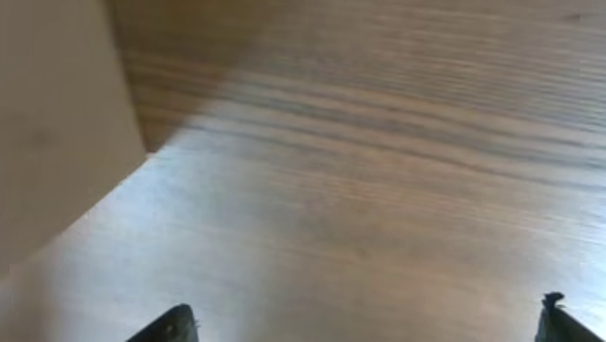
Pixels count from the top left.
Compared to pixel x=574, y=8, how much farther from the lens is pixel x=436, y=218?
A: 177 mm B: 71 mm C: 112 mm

B

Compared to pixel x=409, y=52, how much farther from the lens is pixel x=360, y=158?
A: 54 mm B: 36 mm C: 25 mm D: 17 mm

B

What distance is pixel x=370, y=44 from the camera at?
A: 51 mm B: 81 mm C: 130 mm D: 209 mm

D

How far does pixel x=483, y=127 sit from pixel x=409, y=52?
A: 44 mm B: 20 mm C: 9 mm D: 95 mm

A

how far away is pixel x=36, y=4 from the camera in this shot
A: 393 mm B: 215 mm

B

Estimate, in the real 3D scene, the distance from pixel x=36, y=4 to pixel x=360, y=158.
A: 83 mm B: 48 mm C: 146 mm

C

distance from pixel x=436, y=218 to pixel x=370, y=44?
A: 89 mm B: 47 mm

A

